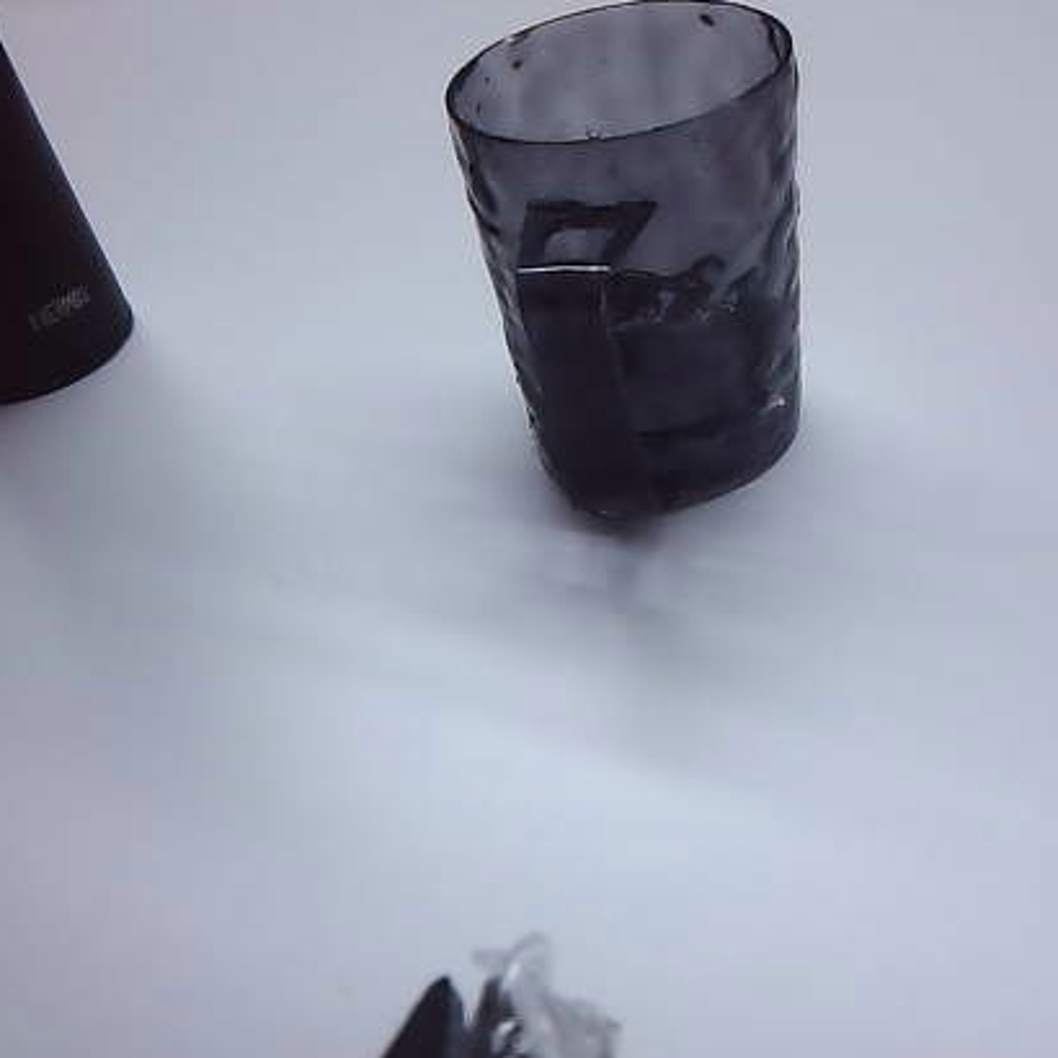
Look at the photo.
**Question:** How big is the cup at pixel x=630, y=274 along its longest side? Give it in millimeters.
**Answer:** 121 mm.

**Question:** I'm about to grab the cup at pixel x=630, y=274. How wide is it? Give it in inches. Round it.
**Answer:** It's about 3 in across.

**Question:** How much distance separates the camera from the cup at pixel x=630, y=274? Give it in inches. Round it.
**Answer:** Roughly 10 in.

